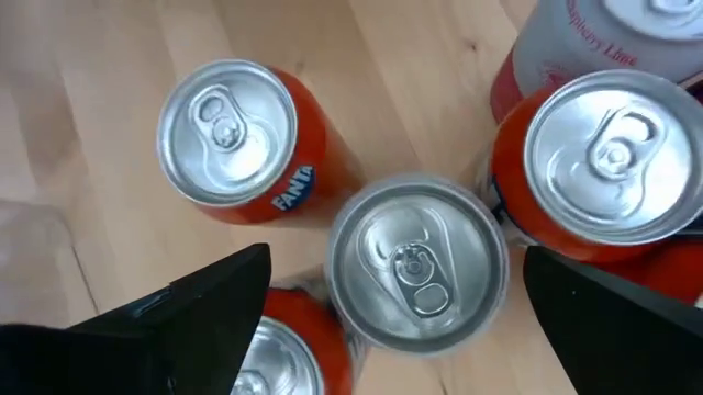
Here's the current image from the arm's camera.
**Question:** State the distance between the gripper fingertips and the silver-topped can at (x=419, y=263). Give it in centimeters.
**Answer:** Approx. 1.0 cm.

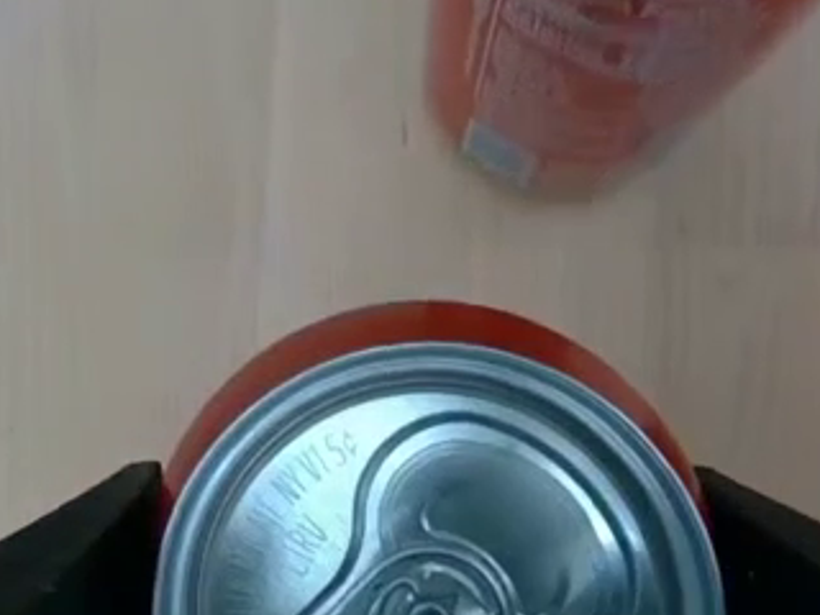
**Question:** State the distance between the gripper fingertips and the red can at (x=431, y=585). Give it in centimeters.
**Answer:** Approx. 2.5 cm.

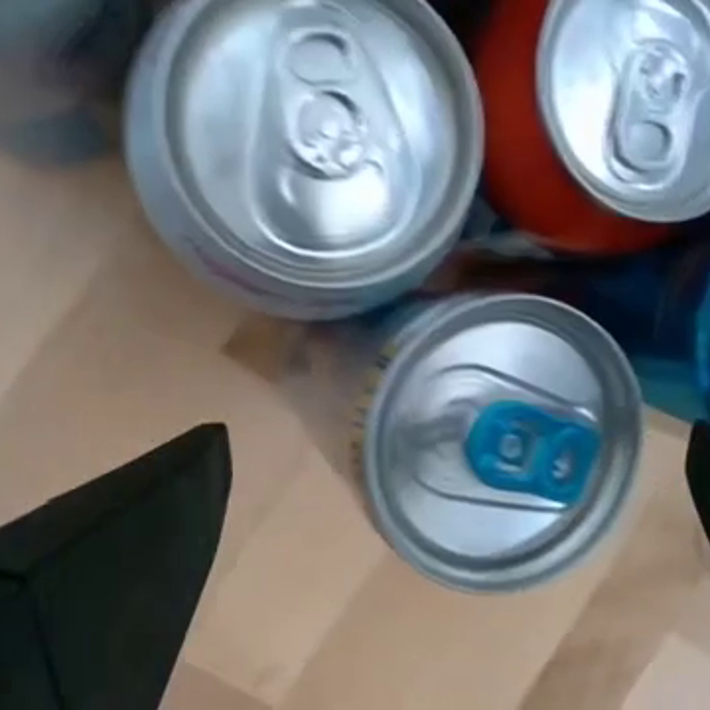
**Question:** State the distance between the gripper fingertips and the blue-tabbed can at (x=503, y=444). Give it in centimeters.
**Answer:** Approx. 0.9 cm.

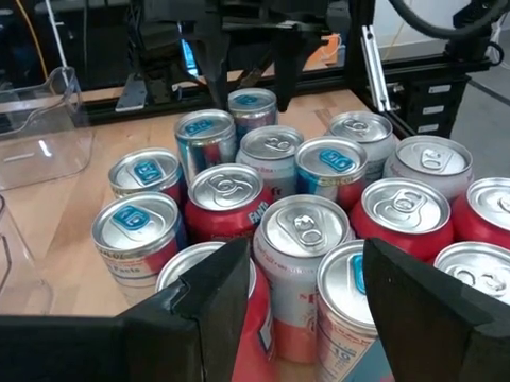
**Question:** State the distance between the gripper fingertips and the soda cans at (x=303, y=227). Give it in centimeters.
**Answer:** Approx. 9.9 cm.

